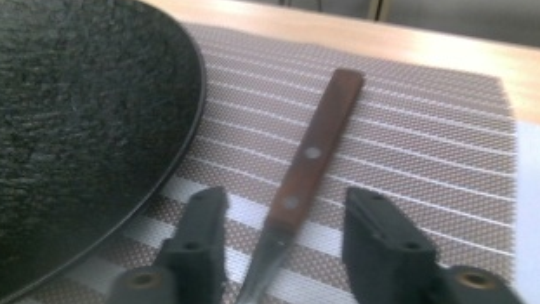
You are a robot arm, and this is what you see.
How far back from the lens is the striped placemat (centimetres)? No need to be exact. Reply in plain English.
Along the camera's viewing axis, the striped placemat is 16 centimetres out.

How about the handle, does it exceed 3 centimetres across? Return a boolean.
False

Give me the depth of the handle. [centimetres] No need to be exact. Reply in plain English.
The range from the camera to the handle is 14 centimetres.

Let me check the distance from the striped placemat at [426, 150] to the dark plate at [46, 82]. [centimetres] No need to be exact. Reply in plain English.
A string stretched from the striped placemat at [426, 150] to the dark plate at [46, 82] would measure 19 centimetres.

